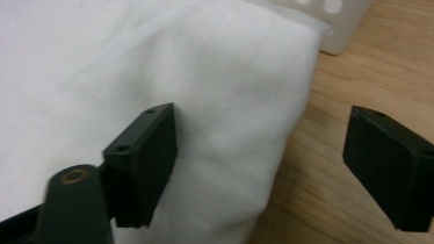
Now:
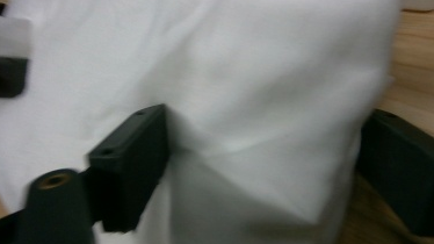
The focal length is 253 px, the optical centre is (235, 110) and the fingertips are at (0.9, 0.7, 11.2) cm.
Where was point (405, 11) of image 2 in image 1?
[319, 51]
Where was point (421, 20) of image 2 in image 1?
[328, 60]
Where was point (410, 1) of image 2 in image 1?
[324, 45]
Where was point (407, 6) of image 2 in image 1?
[322, 48]
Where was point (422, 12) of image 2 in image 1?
[330, 54]
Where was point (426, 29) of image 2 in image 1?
[330, 68]
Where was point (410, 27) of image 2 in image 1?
[321, 64]
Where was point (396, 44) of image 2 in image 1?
[311, 75]
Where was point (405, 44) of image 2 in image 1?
[317, 76]
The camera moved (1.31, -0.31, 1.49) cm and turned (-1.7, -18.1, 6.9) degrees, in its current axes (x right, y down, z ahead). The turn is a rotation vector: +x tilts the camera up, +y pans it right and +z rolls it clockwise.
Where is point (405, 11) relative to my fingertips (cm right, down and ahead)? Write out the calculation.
Same point in image 1: (319, 51)
Lens distortion: small
Without the rotation = (319, 51) rotated by (1.7, 18.1, -6.9) degrees = (413, 15)
Shift in x = 413 - 405 = 8 px, too small to triangulate
Depth by eye ≈ 12.5 cm
Right of the camera = (x - centre x) * depth / focal length = (405 - 235) * 12.5 / 253 = 8.4 cm
Down from the camera = (y - centre y) * depth / focal length = (11 - 110) * 12.5 / 253 = -4.9 cm
From the fingertips = (right, down, depth) - fingertips = (8.4, -4.9, 12.5) - (0.9, 0.7, 11.2) = (7.5, -5.6, 1.3) cm
Between the fingers? no
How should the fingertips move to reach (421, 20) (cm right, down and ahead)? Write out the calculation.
Same point in image 1: (328, 60)
Lens distortion: small
Without the rotation = (328, 60) rotated by (1.7, 18.1, -6.9) degrees = (426, 23)
Shift in x = 426 - 421 = 5 px, too small to triangulate
Depth by eye ≈ 12.0 cm
Right of the camera ≈ 9.0 cm
Down from the camera ≈ -4.3 cm
From the fingertips = (right, down, depth) - fingertips = (9.0, -4.3, 12.0) - (0.9, 0.7, 11.2) = (8.1, -5.0, 0.8) cm
Between the fingers? no
